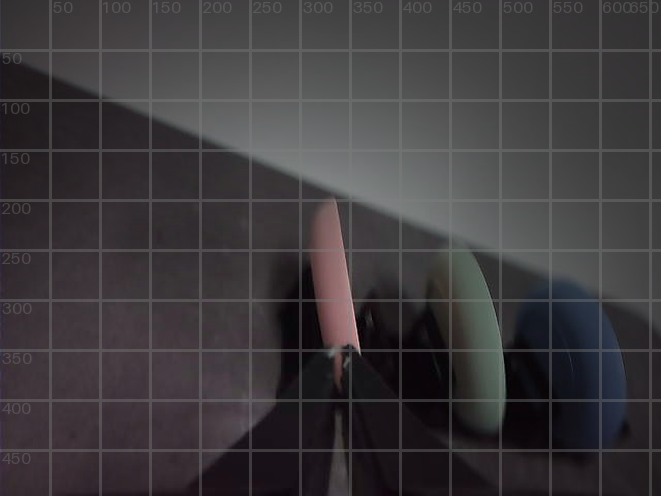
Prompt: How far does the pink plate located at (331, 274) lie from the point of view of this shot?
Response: 14.1 inches

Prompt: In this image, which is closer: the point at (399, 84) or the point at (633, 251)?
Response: The point at (399, 84)

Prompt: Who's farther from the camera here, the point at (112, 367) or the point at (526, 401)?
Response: The point at (526, 401)

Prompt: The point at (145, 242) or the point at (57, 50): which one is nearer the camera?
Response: The point at (145, 242)

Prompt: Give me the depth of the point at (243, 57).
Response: 27.1 inches

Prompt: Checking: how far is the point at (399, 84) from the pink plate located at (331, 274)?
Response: 18.4 inches

